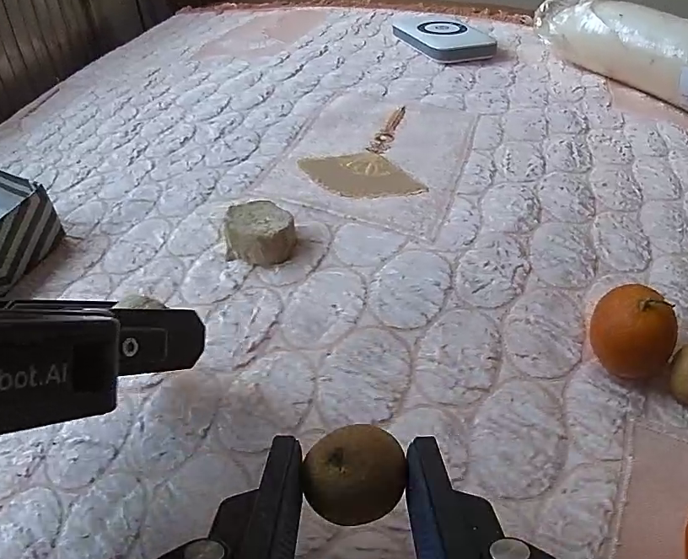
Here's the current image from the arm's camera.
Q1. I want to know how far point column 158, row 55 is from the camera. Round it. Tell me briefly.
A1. The distance between the lens and point column 158, row 55 is 20in.

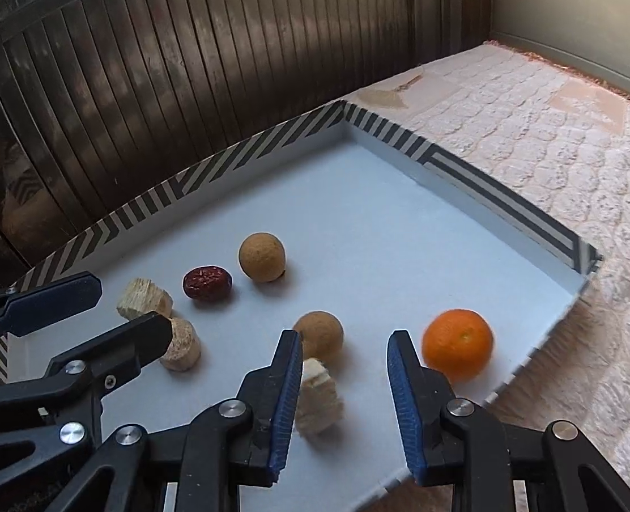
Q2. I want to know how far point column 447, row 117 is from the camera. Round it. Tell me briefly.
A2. The distance between the lens and point column 447, row 117 is 12in.

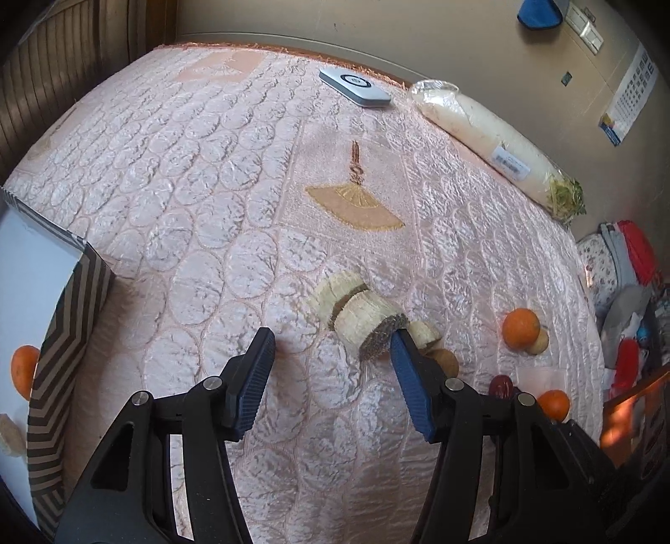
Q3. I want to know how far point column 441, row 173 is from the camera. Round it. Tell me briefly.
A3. The distance between the lens and point column 441, row 173 is 10in.

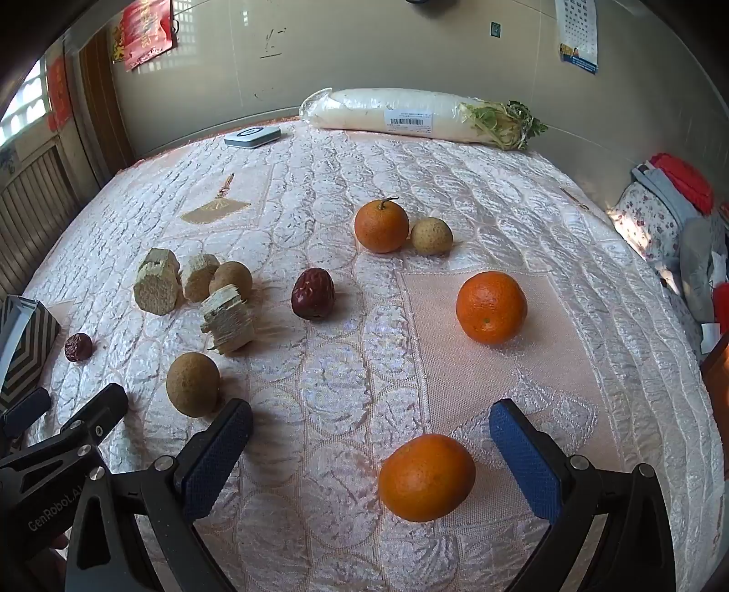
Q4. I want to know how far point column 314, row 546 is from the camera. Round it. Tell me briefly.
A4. The distance between the lens and point column 314, row 546 is 3in.

